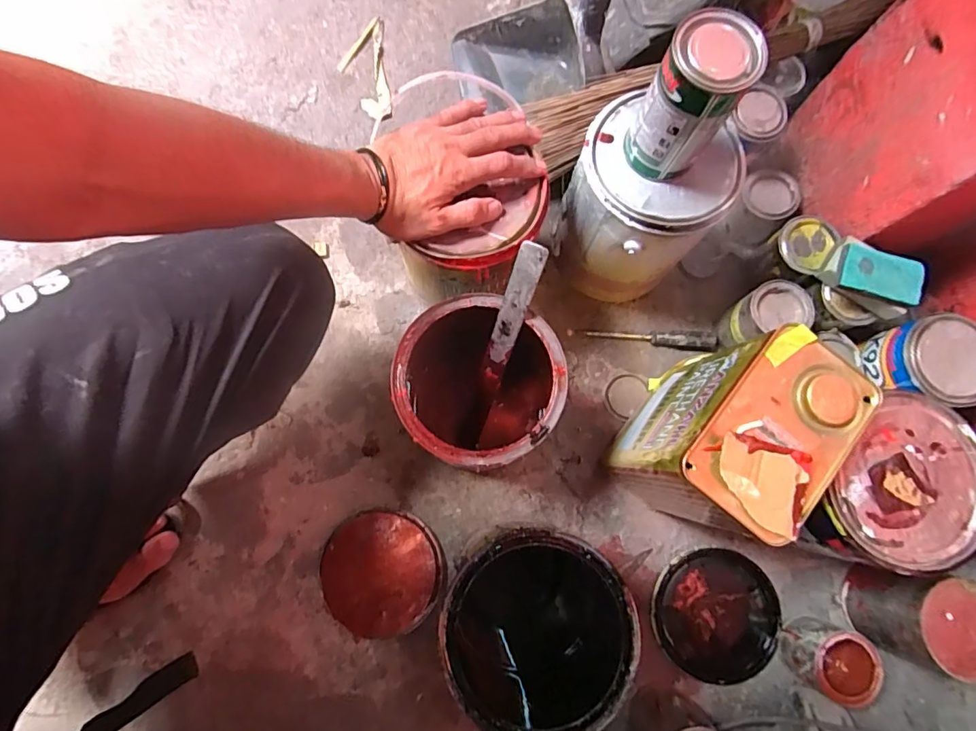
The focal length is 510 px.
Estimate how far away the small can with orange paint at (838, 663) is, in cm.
58.3
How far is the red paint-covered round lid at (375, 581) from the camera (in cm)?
61.4
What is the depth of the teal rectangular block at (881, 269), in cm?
54.6
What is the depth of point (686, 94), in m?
0.413
